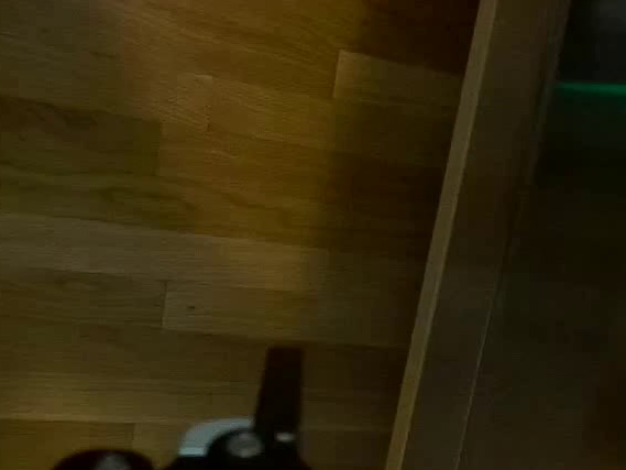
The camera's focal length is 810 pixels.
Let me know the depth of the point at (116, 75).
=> 84.4cm
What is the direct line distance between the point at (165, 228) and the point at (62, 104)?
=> 16.4cm
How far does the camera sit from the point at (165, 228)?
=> 88.5cm
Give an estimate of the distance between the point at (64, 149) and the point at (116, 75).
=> 9.2cm
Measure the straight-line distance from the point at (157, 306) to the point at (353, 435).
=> 30.2cm
